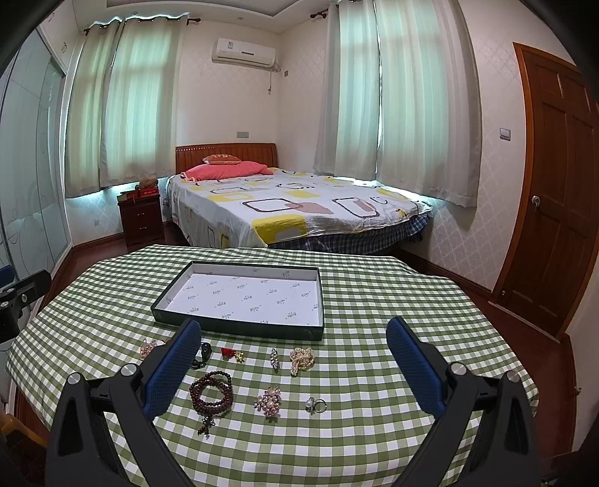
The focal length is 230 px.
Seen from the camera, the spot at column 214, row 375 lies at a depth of 0.304 m.
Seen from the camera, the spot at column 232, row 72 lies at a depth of 2.163 m.
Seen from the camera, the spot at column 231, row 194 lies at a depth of 1.233 m.
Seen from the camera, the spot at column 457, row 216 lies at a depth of 1.365 m.
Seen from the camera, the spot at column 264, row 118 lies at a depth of 2.719 m.
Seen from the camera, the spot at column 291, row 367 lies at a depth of 0.328 m.
